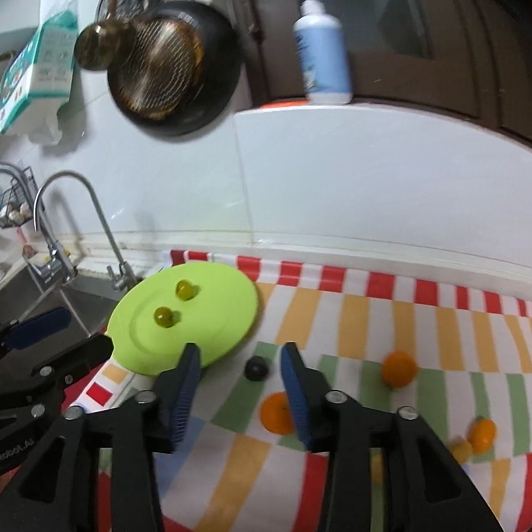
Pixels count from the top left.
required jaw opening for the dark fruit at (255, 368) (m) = 0.026
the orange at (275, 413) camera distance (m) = 0.195
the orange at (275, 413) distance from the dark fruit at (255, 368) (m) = 0.059
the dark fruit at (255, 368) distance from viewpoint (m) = 0.247
